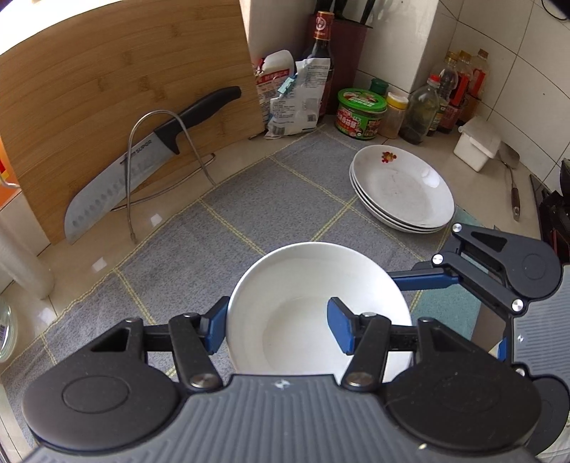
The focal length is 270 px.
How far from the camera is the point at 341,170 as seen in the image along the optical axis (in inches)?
17.28

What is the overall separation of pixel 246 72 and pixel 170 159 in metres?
0.171

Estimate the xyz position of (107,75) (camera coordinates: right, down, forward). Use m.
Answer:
(-0.199, -0.188, 0.210)

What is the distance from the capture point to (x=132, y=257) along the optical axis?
30.4cm

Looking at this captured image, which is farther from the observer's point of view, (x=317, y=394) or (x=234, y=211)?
(x=234, y=211)

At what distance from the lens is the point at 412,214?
37.3 centimetres

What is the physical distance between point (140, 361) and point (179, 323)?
0.033 metres

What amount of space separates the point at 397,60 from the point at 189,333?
631mm

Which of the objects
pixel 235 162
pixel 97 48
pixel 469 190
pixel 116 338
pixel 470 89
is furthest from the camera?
pixel 470 89

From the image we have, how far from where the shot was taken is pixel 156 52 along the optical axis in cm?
23.6

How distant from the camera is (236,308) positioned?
0.460 feet

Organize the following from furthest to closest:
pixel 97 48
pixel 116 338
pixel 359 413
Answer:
1. pixel 97 48
2. pixel 116 338
3. pixel 359 413

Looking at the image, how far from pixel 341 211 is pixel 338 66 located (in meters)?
0.327

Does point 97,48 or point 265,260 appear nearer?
point 265,260

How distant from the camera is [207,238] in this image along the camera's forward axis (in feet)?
1.097

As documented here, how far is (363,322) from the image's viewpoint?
0.108 meters

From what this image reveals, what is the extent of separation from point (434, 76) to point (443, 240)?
34.8cm

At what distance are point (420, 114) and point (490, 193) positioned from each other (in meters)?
0.253

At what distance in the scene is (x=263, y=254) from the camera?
32.9cm

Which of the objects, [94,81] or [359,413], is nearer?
[359,413]

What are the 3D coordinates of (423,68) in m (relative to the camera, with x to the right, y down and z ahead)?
(0.314, -0.383, 0.438)

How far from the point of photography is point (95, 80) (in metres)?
0.203

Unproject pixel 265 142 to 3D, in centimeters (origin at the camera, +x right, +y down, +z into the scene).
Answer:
(-3.1, -18.0, 46.5)
